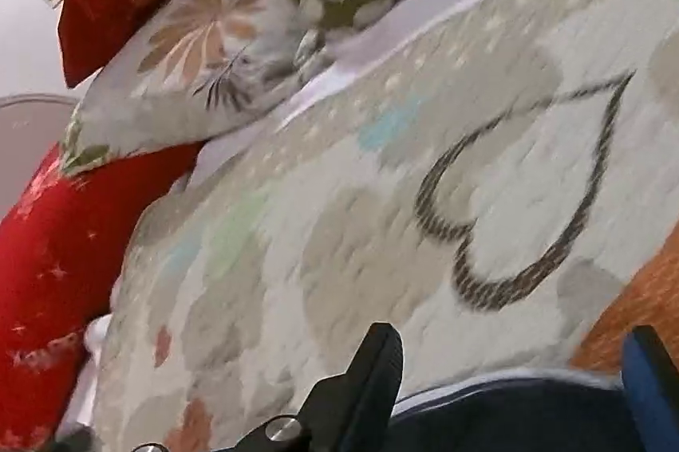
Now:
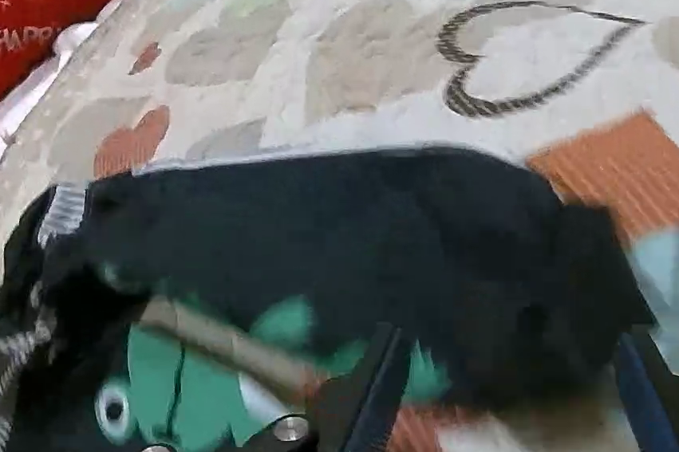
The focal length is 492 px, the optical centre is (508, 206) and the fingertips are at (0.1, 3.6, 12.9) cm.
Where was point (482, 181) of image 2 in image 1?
[545, 414]
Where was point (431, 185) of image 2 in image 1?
[489, 448]
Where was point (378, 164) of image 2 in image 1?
[429, 446]
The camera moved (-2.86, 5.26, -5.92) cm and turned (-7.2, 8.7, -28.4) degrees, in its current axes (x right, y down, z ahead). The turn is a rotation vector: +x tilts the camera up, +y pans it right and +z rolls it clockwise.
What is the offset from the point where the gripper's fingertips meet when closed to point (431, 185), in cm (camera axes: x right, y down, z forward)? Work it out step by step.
Same point in image 1: (489, 448)
Lens distortion: too large to triangulate
Depth ≈ 22.0 cm
Right of the camera = (x - centre x) * depth / focal length = (431 - 508) * 22.0 / 492 = -3.4 cm
Down from the camera = (y - centre y) * depth / focal length = (185 - 206) * 22.0 / 492 = -0.9 cm
Offset = (right, down, depth) - fingertips = (-3.4, -0.9, 22.0) - (0.1, 3.6, 12.9) = (-3.5, -4.5, 9.1) cm
Is that point where the fingertips would close? no
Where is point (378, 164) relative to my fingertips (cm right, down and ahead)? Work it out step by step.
Same point in image 1: (429, 446)
Lens distortion: too large to triangulate
Depth ≈ 23.7 cm
Right of the camera ≈ -6.5 cm
Down from the camera ≈ -2.1 cm
Offset = (right, down, depth) - fingertips = (-6.5, -2.1, 23.7) - (0.1, 3.6, 12.9) = (-6.6, -5.7, 10.8) cm
Is that point where the fingertips would close? no
